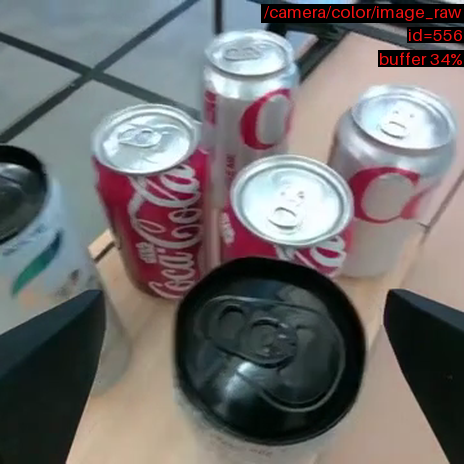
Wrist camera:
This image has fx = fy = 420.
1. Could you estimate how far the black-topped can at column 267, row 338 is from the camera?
11.9 cm
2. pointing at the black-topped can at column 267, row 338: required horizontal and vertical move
right 0.7 cm / down 1.3 cm
